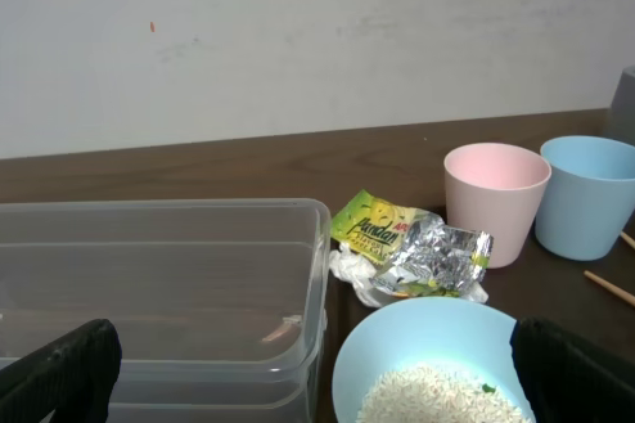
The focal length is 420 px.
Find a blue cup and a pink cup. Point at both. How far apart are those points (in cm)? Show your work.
Blue cup: pixel (591, 192), depth ≈ 29.2 cm
Pink cup: pixel (495, 198), depth ≈ 29.0 cm
Gap across the image ≈ 7.0 cm
Depth gap = 29.2 − 29.0 = 0.2 cm
Distance = √(gap across the image² + depth gap²) = √(7.0² + 0.2²) = 7.0 cm
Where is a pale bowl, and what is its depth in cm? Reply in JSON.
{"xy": [431, 305], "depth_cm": 25.1}
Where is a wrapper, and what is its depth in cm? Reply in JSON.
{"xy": [411, 250], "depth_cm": 30.4}
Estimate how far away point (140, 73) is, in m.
0.57
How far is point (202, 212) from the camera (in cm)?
28.2
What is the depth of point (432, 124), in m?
0.61
